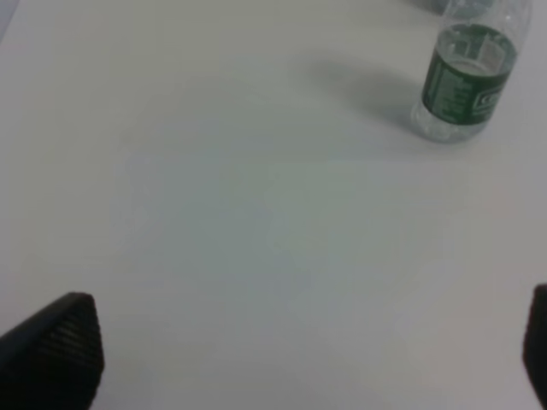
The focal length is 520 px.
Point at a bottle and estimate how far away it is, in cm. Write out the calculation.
Location: (466, 85)
Opposite edges: (432, 54), (508, 78)
Apparent size = √((508 - 432)² + (78 - 54)²) = 80 px
True size ≈ 5.7 cm
Distance = focal length × true size / apparent size = 520 × 5.7 / 80 = 37.0 cm
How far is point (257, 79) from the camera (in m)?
0.503
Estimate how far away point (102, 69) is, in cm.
51.4
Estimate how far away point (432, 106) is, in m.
0.418
